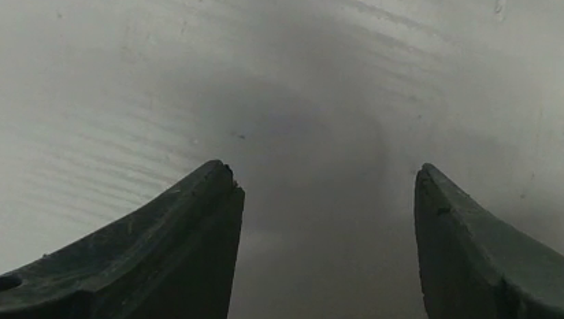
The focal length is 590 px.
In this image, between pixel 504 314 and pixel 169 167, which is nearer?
pixel 504 314

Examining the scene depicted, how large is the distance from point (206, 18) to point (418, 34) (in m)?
0.061

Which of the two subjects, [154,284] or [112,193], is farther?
[112,193]

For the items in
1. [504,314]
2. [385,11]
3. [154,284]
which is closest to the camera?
[504,314]

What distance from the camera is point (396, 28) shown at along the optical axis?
0.551ft

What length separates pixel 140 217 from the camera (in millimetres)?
108

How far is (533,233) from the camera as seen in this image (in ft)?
0.607

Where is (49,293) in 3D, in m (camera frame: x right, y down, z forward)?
(-0.027, 0.016, 0.074)

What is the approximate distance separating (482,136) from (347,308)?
0.228 ft

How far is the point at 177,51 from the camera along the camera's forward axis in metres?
0.171

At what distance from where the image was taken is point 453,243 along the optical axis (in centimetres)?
9.2

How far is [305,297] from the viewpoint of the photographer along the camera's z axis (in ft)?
0.629

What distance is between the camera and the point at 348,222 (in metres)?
0.185

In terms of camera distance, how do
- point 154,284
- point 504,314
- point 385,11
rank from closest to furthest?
1. point 504,314
2. point 154,284
3. point 385,11

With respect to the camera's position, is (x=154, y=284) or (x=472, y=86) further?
(x=472, y=86)

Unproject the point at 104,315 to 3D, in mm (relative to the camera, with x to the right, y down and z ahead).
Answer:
(-20, 18, 73)

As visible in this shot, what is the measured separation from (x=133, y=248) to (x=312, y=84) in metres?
0.092

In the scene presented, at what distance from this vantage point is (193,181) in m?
0.129

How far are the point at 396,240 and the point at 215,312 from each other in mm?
77

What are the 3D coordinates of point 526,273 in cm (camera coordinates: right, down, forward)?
(3.3, 1.5, 7.8)

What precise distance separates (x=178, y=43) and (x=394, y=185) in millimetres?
77

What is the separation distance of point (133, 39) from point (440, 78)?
0.089 m

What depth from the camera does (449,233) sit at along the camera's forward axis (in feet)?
0.316
